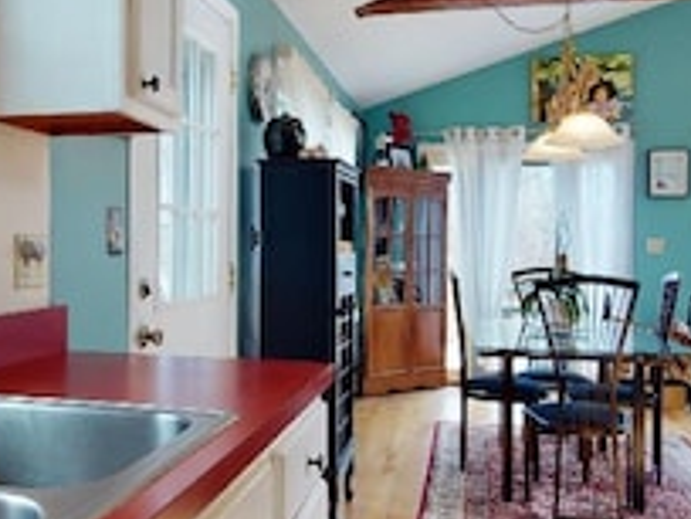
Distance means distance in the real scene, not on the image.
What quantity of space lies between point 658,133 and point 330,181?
3878mm

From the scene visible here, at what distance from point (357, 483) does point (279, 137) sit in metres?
1.62

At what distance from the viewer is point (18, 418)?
3.88 feet

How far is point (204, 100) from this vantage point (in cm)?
298

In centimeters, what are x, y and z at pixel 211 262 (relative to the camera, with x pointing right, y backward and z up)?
(-51, -303, -1)

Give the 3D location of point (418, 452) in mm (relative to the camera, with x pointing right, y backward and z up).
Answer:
(347, -4364, -989)

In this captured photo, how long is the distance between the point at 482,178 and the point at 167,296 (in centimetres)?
428

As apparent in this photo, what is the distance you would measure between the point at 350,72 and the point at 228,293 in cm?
298

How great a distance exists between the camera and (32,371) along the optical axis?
144 cm

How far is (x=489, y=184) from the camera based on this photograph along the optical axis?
21.4 ft

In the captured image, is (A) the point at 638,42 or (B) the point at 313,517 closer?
(B) the point at 313,517

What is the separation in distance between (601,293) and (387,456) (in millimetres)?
2642

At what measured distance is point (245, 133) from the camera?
3.54 meters

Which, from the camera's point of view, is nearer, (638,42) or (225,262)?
(225,262)

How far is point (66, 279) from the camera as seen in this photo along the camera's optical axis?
179 cm

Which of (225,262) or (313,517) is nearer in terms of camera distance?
(313,517)

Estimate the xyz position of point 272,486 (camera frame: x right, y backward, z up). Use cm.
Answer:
(-11, -121, -33)

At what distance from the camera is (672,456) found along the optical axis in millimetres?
4569

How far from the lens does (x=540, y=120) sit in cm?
653

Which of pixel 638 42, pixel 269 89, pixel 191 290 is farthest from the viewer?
pixel 638 42

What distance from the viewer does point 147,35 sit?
4.72 feet

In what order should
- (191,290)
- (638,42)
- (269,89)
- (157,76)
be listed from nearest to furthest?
(157,76) → (191,290) → (269,89) → (638,42)

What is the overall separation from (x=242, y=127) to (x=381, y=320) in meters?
2.51
